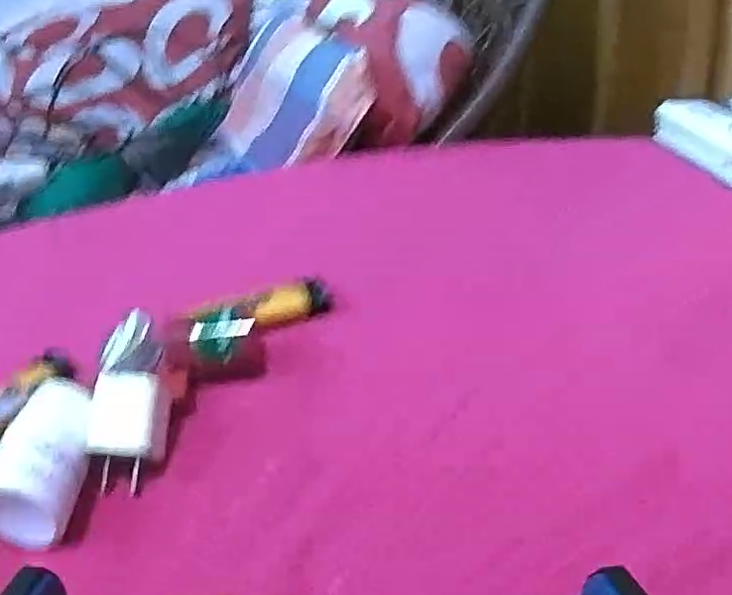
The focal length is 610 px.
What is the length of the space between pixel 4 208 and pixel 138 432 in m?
0.413

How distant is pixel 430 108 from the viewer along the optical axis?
474 mm

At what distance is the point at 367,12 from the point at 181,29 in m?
0.419

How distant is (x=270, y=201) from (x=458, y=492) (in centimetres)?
27.1

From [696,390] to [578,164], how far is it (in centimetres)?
26.5

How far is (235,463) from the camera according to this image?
0.724 feet

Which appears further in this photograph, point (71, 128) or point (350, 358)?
point (71, 128)

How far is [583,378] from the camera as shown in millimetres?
251

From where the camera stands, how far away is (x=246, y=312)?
261mm

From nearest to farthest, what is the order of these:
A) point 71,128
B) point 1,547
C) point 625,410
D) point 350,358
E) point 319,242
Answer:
point 1,547, point 625,410, point 350,358, point 319,242, point 71,128

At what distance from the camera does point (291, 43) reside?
570mm

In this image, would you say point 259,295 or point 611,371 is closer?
point 611,371

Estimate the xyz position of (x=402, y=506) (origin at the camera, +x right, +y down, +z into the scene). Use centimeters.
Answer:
(1.3, 7.1, 20.1)

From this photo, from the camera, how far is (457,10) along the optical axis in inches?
24.81

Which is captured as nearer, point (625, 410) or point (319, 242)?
point (625, 410)

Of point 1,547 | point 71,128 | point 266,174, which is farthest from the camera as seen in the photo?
point 71,128

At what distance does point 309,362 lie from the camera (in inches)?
10.66

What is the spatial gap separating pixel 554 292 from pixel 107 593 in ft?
0.821

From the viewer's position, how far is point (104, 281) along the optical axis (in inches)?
13.60

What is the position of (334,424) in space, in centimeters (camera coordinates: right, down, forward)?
(-1.2, 5.0, 23.7)

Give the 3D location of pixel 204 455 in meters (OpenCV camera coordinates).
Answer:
(-0.063, 0.061, 0.225)

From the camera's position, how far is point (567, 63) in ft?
2.271

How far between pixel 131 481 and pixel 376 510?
0.305ft
